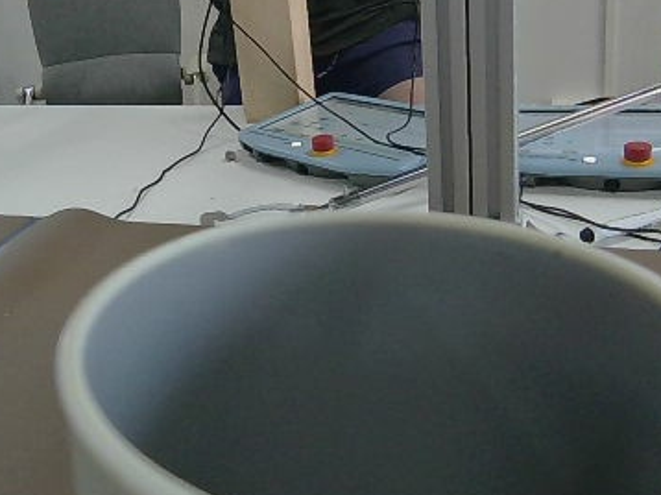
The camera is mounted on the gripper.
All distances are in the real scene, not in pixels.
> How far is the point at [390, 174] to the point at [117, 277]? A rough figure will do. Don't use digits.
Eighty-eight centimetres
> i need the depth for the point at [117, 277]
A rough figure will do. Don't use digits.
Twelve centimetres
> Range to the point at [610, 37]? A rough figure will do. Don't use digits.
Two hundred thirty-six centimetres
> What's the distance to the point at [82, 244] from the camera position? A rough figure will do. Don't use digits.
Seventy-one centimetres
> Which is nearer to the camera, would you say: the point at [17, 124] or the point at [390, 174]?
The point at [390, 174]
> Which is closer to the camera if you compare the point at [552, 287] and the point at [128, 13]?
The point at [552, 287]
> Estimate how far the point at [552, 287] lies from the point at [610, 37] in the physical scene. A rough figure will do. Don't use digits.
Two hundred forty-one centimetres
